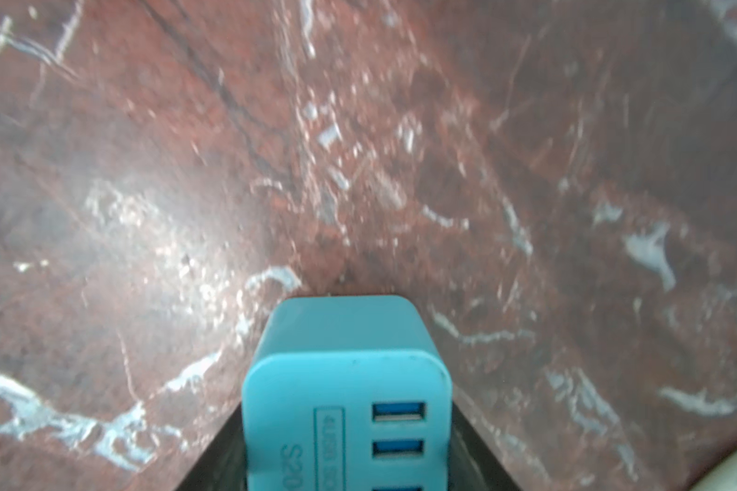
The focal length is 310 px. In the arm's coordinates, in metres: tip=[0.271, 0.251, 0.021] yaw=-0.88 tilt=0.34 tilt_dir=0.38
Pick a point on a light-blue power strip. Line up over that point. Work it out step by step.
Light-blue power strip: at (346, 388)
Where the gripper would land: (348, 410)
Offset right in the image ≈ -0.002 m
Offset up in the image ≈ 0.021 m
Image right, in the arm's axes = (cos(yaw), sin(yaw)) = (cos(-0.88), sin(-0.88)) = (0.637, -0.771)
Image up, in the arm's axes = (-sin(yaw), cos(yaw)) = (0.771, 0.637)
Move = offset right × image right + offset up × image up = -0.002 × (0.637, -0.771) + 0.021 × (0.771, 0.637) = (0.015, 0.015) m
Goal = tip + move = (0.271, 0.251) + (0.015, 0.015) = (0.286, 0.266) m
Length of the move = √(0.015² + 0.015²) = 0.021 m
Lined up before moving (within 0.02 m)? 0.021 ≥ 0.02, so no
